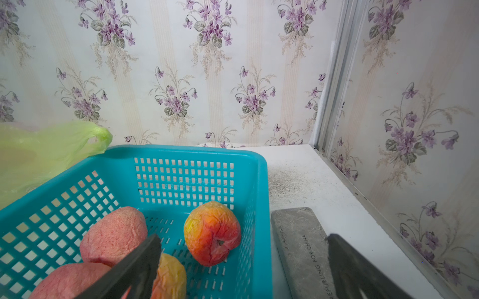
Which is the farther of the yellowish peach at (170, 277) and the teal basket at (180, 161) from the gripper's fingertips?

The teal basket.

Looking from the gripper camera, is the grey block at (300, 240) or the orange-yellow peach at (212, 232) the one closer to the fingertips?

The orange-yellow peach.

